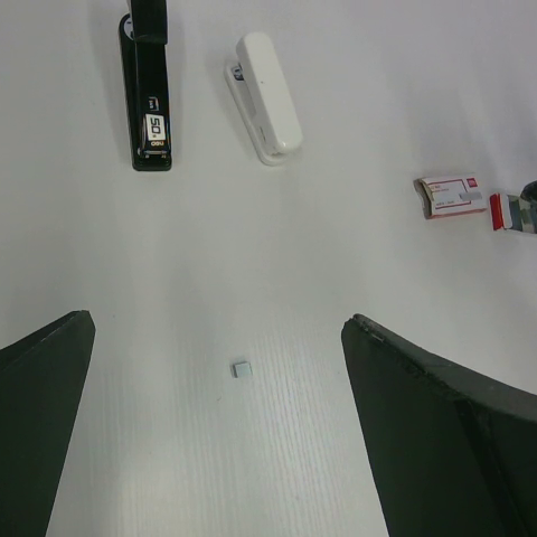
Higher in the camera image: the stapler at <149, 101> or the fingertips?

The stapler at <149, 101>.

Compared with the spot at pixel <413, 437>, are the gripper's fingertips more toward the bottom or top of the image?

Top.

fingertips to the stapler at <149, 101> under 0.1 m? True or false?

False.

